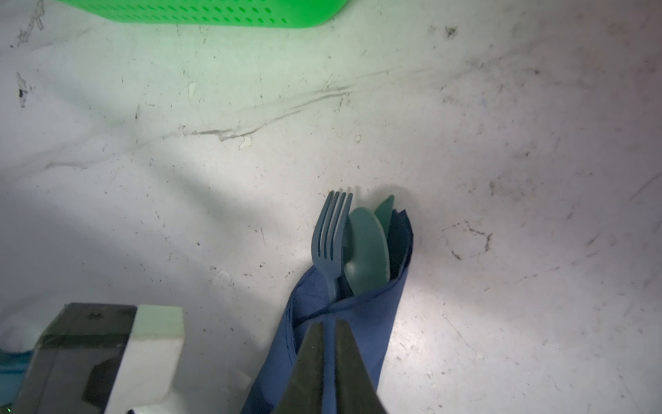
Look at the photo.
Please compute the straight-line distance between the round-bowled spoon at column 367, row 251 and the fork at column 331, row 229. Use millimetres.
23
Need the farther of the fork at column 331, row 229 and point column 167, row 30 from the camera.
point column 167, row 30
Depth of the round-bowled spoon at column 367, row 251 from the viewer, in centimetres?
13.2
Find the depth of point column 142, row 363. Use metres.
0.091
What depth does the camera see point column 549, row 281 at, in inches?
4.9
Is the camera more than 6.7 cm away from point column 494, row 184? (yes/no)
Yes
